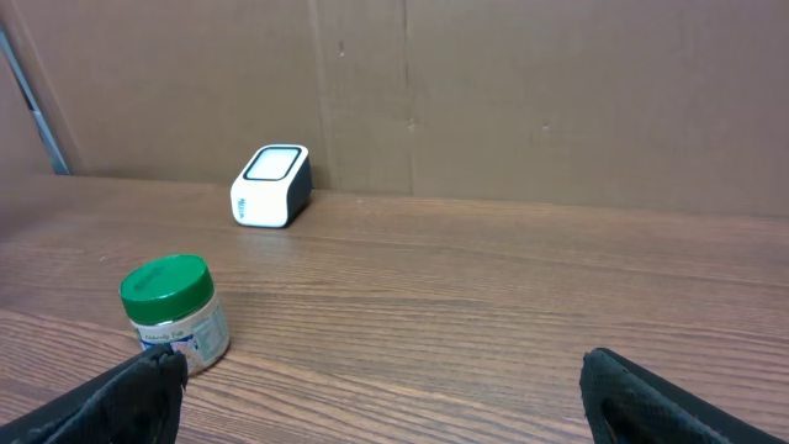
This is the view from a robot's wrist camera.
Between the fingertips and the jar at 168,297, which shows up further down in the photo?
The fingertips.
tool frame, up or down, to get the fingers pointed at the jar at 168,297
Down.
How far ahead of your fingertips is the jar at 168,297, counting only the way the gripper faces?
174 mm.
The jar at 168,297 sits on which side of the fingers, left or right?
Left.
